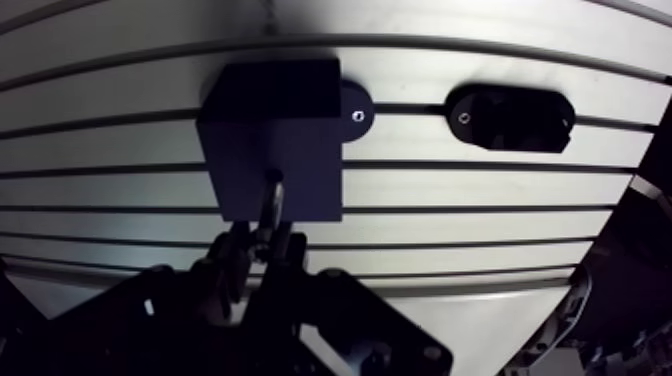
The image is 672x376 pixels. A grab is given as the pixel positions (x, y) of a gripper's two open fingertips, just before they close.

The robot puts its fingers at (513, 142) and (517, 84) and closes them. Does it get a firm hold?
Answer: Yes

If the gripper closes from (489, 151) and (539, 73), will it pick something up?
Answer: Yes

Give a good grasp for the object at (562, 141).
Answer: [[513, 154], [527, 69]]

